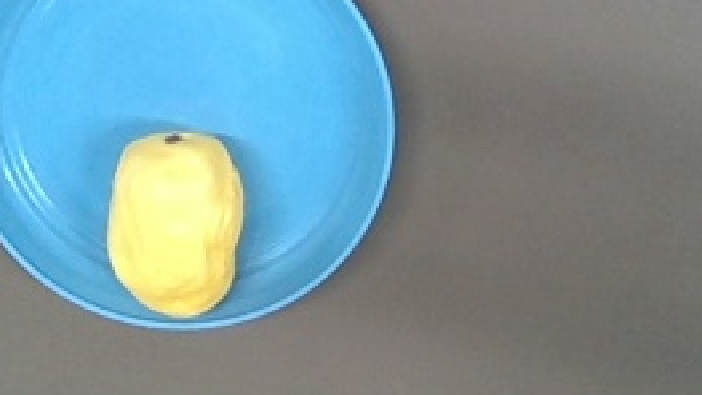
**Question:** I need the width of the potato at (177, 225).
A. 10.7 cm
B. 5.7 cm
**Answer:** B. 5.7 cm

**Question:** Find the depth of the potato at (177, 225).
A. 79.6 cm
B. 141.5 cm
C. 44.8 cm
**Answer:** C. 44.8 cm

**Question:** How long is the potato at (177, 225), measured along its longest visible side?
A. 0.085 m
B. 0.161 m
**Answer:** A. 0.085 m

